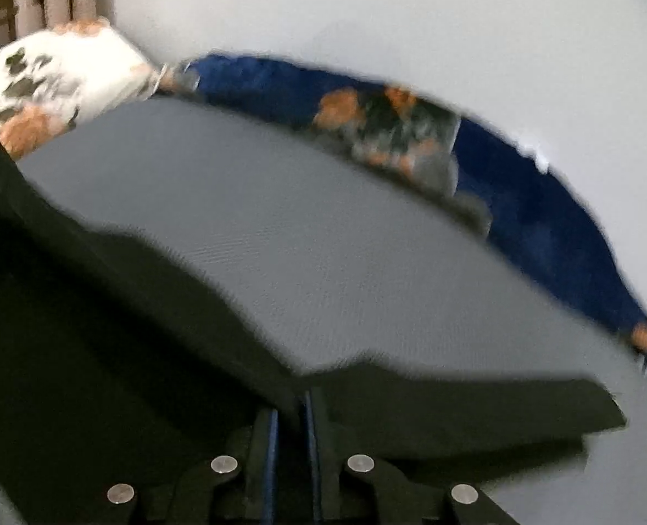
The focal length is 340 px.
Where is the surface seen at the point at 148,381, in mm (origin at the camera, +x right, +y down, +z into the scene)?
(-96, 63, 158)

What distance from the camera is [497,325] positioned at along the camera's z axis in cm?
32.1

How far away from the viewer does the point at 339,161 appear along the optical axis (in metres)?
0.475

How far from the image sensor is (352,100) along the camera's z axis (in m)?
0.433

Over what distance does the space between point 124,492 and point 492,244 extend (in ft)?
1.480

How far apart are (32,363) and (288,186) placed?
0.334 metres

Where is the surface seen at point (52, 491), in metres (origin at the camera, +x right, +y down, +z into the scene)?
(-0.144, 0.117, 0.104)

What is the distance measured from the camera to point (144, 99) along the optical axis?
0.580 meters

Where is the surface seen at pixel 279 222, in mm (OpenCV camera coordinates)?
(-47, -44, 360)

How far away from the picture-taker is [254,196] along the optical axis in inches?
15.15

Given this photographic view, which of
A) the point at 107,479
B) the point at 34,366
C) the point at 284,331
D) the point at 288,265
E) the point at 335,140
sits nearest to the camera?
the point at 107,479

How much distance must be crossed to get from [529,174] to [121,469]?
49.1 cm

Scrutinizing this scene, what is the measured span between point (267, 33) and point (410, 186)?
15.66 inches

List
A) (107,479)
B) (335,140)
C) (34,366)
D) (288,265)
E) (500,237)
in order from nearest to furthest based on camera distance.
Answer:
(107,479)
(34,366)
(288,265)
(500,237)
(335,140)

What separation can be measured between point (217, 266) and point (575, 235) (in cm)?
43.6

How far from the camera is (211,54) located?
0.571m

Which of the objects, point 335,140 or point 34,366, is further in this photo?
point 335,140

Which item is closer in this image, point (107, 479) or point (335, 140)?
point (107, 479)

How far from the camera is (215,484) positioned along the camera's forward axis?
0.210 ft

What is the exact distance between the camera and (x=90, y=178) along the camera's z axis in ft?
1.224

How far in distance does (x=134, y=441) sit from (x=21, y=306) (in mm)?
132

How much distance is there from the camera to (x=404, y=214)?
0.413 m
